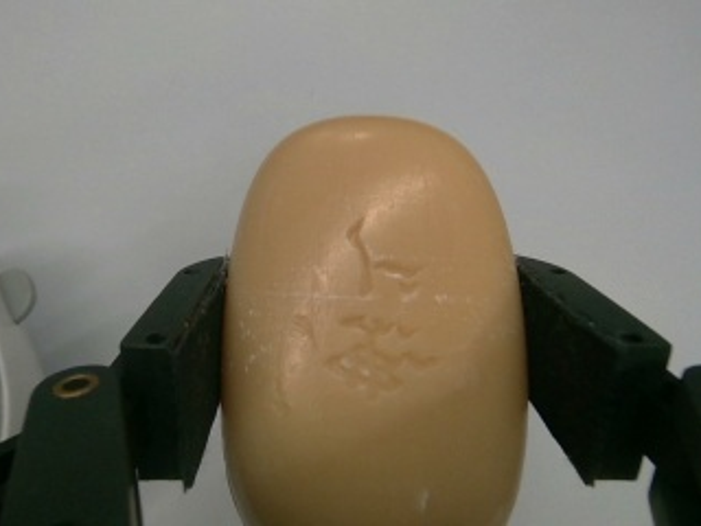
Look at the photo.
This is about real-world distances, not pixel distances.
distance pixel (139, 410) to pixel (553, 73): 29.2 centimeters
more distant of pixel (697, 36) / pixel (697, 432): pixel (697, 36)
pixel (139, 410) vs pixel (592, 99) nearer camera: pixel (139, 410)
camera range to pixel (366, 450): 7.3 centimeters
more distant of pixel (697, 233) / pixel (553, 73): pixel (553, 73)
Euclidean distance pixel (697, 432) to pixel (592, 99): 25.7 centimeters
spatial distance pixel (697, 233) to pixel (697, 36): 15.5 centimeters
